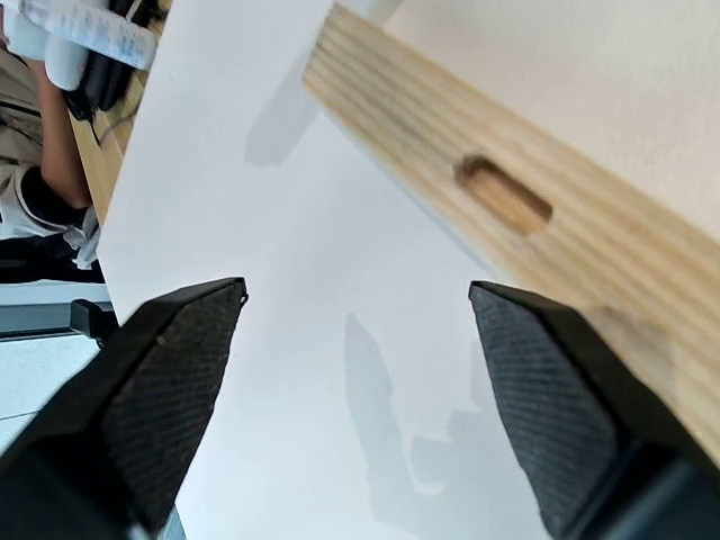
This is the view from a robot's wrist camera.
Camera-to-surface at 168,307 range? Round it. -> ~3 inches.
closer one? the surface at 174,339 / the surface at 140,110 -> The surface at 174,339.
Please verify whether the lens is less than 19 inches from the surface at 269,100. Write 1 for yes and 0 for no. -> 1
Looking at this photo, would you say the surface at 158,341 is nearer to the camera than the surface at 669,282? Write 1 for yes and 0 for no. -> 1
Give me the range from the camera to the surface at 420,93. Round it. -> ~5 inches.
